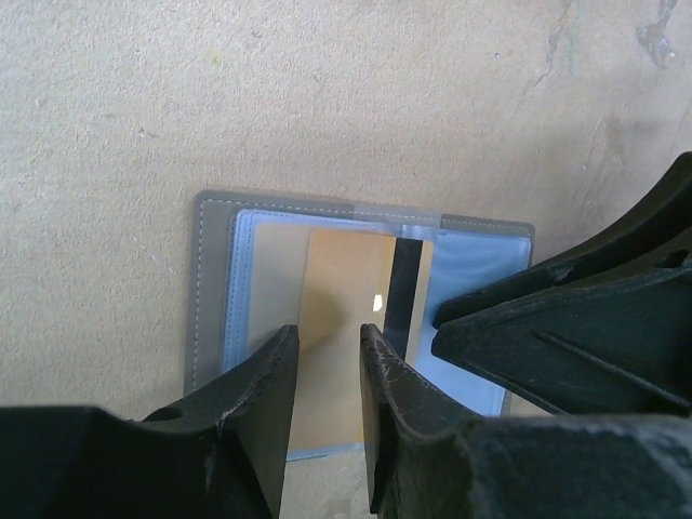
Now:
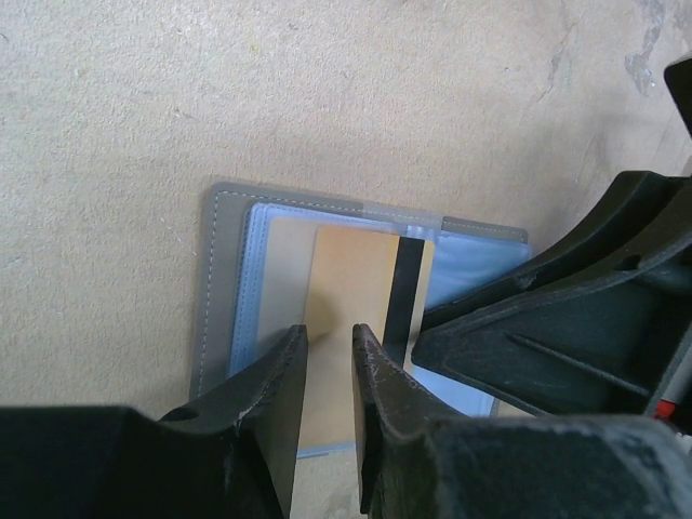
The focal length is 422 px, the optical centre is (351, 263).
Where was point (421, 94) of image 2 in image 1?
[401, 90]
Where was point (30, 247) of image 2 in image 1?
[7, 274]
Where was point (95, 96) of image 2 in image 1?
[58, 124]
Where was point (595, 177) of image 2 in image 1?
[606, 161]
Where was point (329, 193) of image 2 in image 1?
[306, 200]
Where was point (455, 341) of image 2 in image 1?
moved
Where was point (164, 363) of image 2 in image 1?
[148, 378]
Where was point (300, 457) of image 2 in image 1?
[293, 459]
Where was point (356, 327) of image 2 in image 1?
moved
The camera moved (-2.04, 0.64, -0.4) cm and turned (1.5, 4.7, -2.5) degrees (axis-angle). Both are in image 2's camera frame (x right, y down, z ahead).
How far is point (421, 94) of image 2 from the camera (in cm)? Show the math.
Same point in image 1: (401, 90)
Lens distortion: small
With the camera's turn undone = (401, 90) rotated by (-1.5, -4.7, 2.5) degrees = (373, 105)
Disparity in x = 373 - 421 = -48 px
Pixels from centre = 373 - 351 = 22 px
Depth = (focal length · move right - pixels from centre · move ahead) / disparity = (422 · (-2.04) - 22 · (-0.4)) / (-48) = (-860.88 - (-8.8)) / (-48) = -852.08 / (-48) = 17.8 cm
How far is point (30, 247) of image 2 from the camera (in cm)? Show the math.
Same point in image 1: (7, 274)
Lens distortion: small
With the camera's turn undone = (7, 274) rotated by (-1.5, -4.7, 2.5) degrees = (-56, 269)
Disparity in x = -56 - 30 = -86 px
Pixels from centre = -56 - 351 = -407 px
Depth = (focal length · move right - pixels from centre · move ahead) / disparity = (422 · (-2.04) - (-407) · (-0.4)) / (-86) = (-860.88 - 162.8) / (-86) = -1023.68 / (-86) = 11.9 cm
